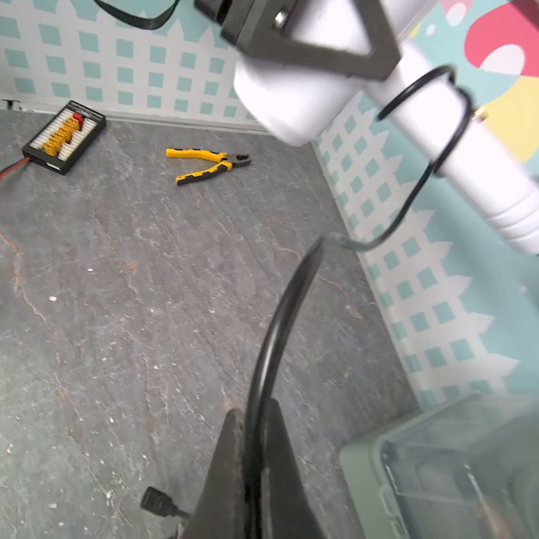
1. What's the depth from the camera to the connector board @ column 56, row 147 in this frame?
I'd say 49.5 centimetres.
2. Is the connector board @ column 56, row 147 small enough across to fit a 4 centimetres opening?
no
